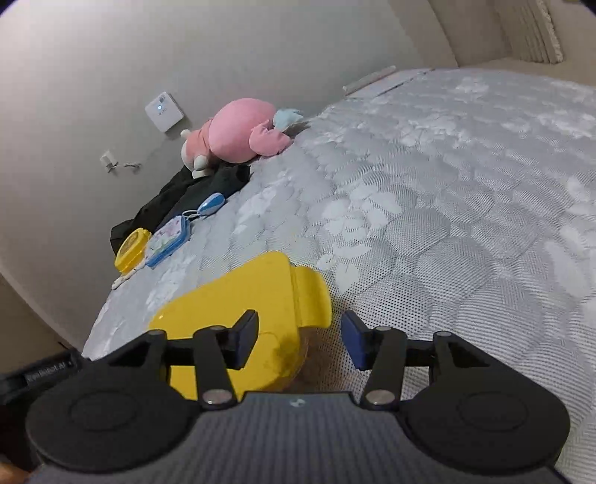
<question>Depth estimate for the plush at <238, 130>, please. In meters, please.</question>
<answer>Around 0.831 m.</answer>
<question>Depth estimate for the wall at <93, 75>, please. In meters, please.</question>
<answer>Around 0.840 m.</answer>
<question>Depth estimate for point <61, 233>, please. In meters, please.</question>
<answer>Around 1.221 m.</answer>
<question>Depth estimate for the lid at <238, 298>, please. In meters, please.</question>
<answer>Around 0.226 m.</answer>
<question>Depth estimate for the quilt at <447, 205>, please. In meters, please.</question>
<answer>Around 0.277 m.</answer>
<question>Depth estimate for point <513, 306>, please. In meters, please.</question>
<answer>Around 0.159 m.</answer>
